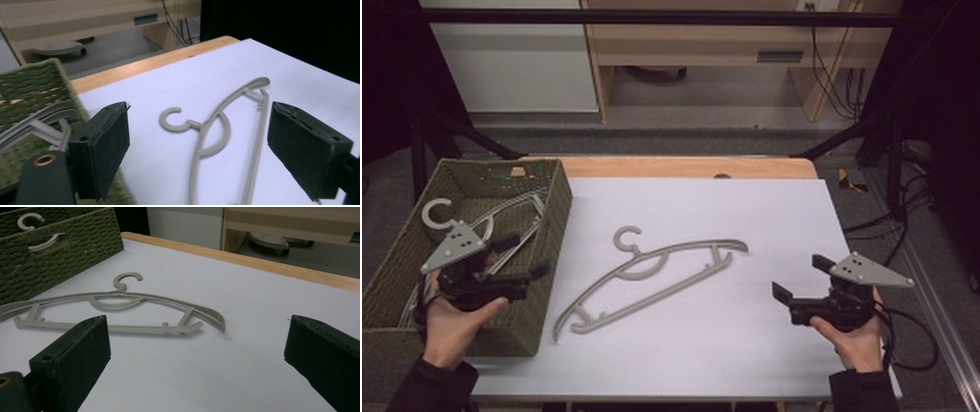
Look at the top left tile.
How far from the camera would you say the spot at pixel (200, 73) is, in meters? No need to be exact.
0.50 meters
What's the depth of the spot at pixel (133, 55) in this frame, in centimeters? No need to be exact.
181 centimeters
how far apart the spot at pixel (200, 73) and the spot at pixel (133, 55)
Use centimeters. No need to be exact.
144 centimeters
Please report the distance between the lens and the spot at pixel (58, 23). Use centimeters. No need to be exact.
120 centimeters
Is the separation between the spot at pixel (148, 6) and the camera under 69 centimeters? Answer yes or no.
No
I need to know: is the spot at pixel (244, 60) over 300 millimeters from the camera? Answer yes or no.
Yes
